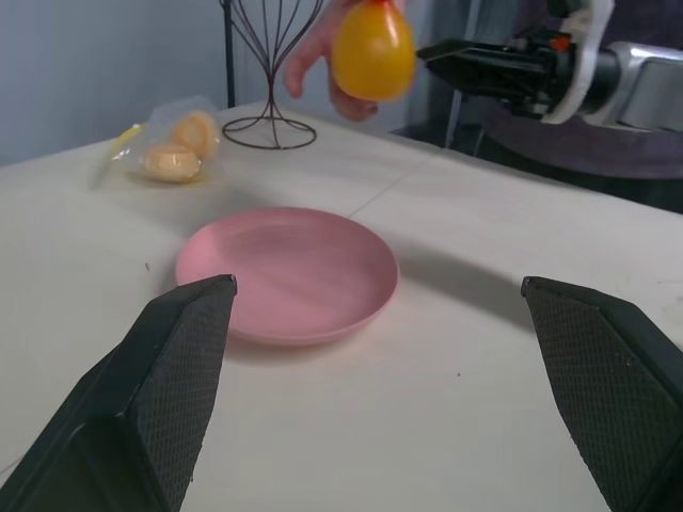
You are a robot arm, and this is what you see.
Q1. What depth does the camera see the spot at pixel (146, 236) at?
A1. 427 mm

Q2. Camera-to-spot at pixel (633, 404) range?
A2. 65 mm

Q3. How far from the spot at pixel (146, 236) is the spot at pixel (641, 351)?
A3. 440 mm

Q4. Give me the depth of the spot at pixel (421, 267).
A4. 420 mm

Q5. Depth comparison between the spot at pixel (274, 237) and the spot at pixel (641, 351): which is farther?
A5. the spot at pixel (274, 237)

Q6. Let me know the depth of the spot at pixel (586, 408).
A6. 76 mm

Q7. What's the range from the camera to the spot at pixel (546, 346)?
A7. 89 mm

